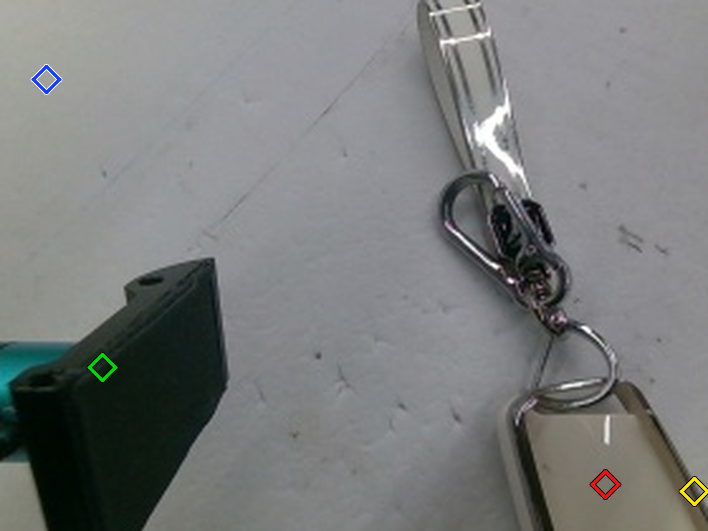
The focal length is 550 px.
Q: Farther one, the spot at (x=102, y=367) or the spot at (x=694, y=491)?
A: the spot at (x=694, y=491)
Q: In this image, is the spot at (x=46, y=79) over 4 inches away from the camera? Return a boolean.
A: true
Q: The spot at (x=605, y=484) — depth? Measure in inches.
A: roughly 4.6 inches
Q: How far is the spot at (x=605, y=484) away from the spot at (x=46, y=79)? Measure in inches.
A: roughly 7.8 inches
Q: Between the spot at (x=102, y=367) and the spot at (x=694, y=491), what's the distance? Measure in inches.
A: roughly 4.8 inches
